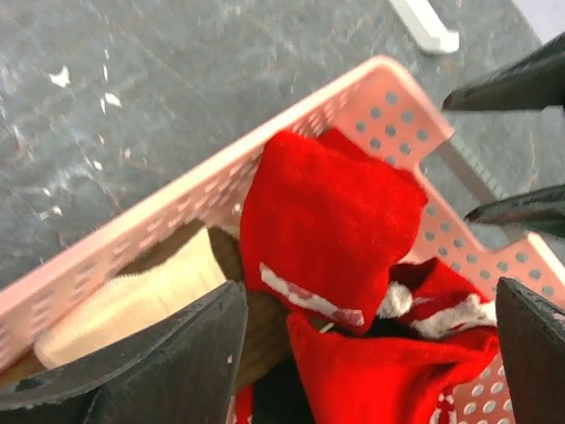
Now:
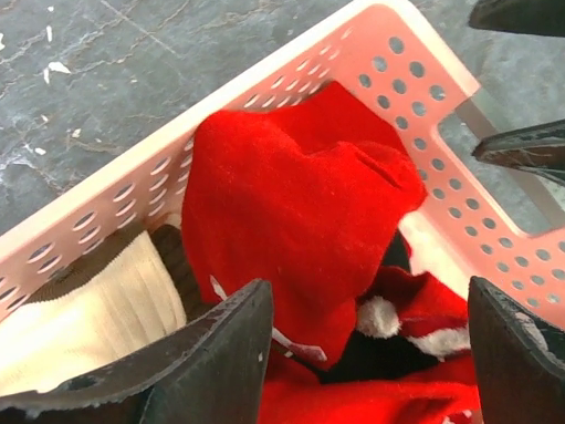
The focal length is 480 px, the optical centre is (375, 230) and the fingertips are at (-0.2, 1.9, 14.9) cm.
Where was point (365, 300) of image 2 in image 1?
[389, 281]
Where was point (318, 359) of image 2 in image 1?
[356, 324]
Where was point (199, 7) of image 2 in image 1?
[222, 63]
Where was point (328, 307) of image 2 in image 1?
[374, 274]
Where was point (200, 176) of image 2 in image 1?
[271, 176]
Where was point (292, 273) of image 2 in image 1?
[347, 247]
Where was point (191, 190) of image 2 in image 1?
[260, 188]
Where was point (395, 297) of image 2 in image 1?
[407, 281]
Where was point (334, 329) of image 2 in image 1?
[373, 296]
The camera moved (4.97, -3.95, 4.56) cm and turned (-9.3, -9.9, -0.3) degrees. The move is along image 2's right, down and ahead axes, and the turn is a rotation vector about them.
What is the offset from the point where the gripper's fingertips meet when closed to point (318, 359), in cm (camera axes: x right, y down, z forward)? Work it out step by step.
Match in image 1: (356, 324)
Lens distortion: small
With the camera's turn undone = (356, 324) rotated by (9.3, 9.9, 0.3) degrees = (439, 245)
Parallax in x = 439 - 318 = 121 px
Pixels from centre = 439 - 375 = 64 px
Depth = (focal length × move right - pixels from centre × move ahead) / parallax = (480 × 4.97 - 64 × 4.56) / 121 = (2385.6 - 291.84) / 121 = 2093.76 / 121 = 17.3 cm
Right of the camera = (x - centre x) × depth / focal length = (318 - 375) × 17.3 / 480 = -2.1 cm
Down from the camera = (y - centre y) × depth / focal length = (359 - 230) × 17.3 / 480 = 4.6 cm
Offset = (right, down, depth) - fingertips = (-2.1, 4.6, 17.3) - (-0.2, 1.9, 14.9) = (-1.9, 2.7, 2.4) cm
Would the fingertips close on that exact spot? no
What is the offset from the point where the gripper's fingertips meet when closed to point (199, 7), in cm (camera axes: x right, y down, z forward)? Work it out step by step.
Match in image 1: (222, 63)
Lens distortion: small
With the camera's turn undone = (222, 63) rotated by (9.3, 9.9, 0.3) degrees = (303, -22)
Parallax in x = 303 - 199 = 104 px
Pixels from centre = 303 - 375 = -72 px
Depth = (focal length × move right - pixels from centre × move ahead) / parallax = (480 × 4.97 - (-72) × 4.56) / 104 = (2385.6 - (-328.32)) / 104 = 2713.92 / 104 = 26.1 cm
Right of the camera ≈ -9.7 cm
Down from the camera ≈ -12.3 cm
Offset = (right, down, depth) - fingertips = (-9.7, -12.3, 26.1) - (-0.2, 1.9, 14.9) = (-9.5, -14.2, 11.2) cm
Would the fingertips close on that exact spot? no
